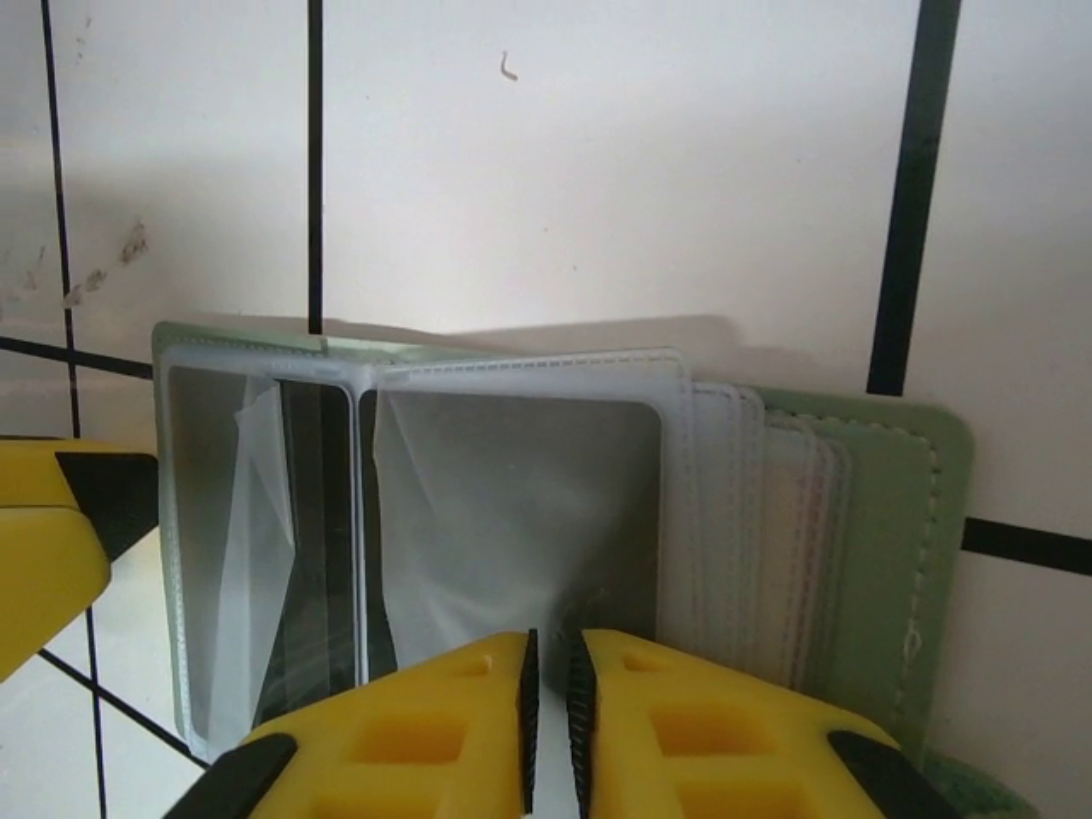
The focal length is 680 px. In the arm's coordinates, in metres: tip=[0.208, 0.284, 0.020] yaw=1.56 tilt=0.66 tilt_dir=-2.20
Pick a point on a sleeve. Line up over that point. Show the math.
Sleeve: pixel (512, 512)
Going straight down, the gripper lands at: (584, 647)
Offset right in the image ~ -0.011 m
Offset up in the image ~ 0.018 m
Image right, in the arm's axes = (cos(yaw), sin(yaw)) = (cos(1.56), sin(1.56)) = (0.011, 1.000)
Image up, in the arm's axes = (-sin(yaw), cos(yaw)) = (-1.000, 0.011)
Move = offset right * image right + offset up * image up = -0.011 * (0.011, 1.000) + 0.018 * (-1.000, 0.011) = (-0.018, -0.011) m
New position = tip + move = (0.208, 0.284) + (-0.018, -0.011) = (0.190, 0.273) m
Distance to move = sqrt((-0.018)**2 + (-0.011)**2) = 0.021 m
Lined up before the move (within 0.02 m)? 0.021 >= 0.02, so no
